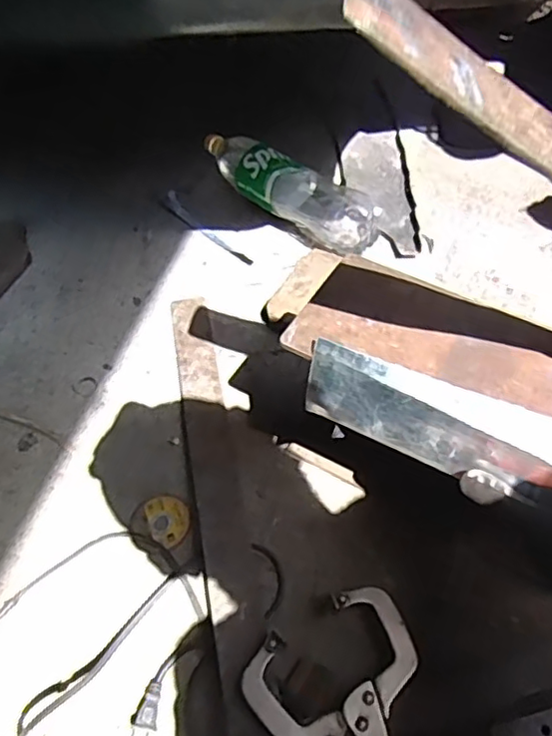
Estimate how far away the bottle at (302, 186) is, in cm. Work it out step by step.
Opposite edges: (204, 146), (378, 237)
Physical span ≈ 30.1 cm
Apparent span = sqrt((378 - 204)^2 + (237 - 146)^2) = 196 px
Focal length ≈ 620 px
Distance = focal length * physical span / apparent span = 620 * 30.1 / 196 = 95.2 cm
